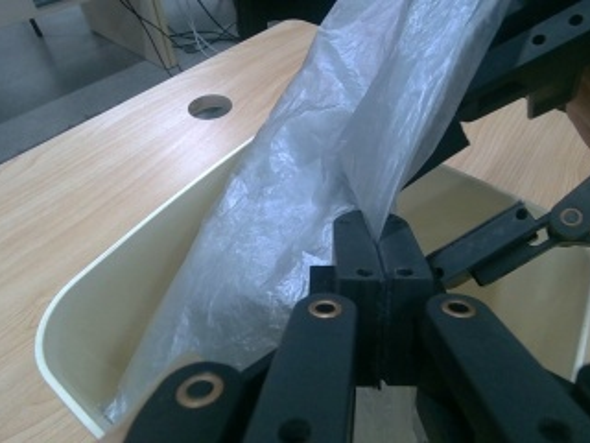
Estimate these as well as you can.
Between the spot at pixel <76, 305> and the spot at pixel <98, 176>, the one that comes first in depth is the spot at pixel <76, 305>.
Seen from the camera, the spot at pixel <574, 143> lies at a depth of 41 cm.
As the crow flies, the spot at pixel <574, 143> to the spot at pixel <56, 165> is 53 cm.
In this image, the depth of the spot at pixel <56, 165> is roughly 40 cm.
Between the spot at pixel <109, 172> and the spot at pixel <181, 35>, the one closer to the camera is the spot at pixel <109, 172>.
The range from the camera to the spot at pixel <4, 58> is 171 cm.
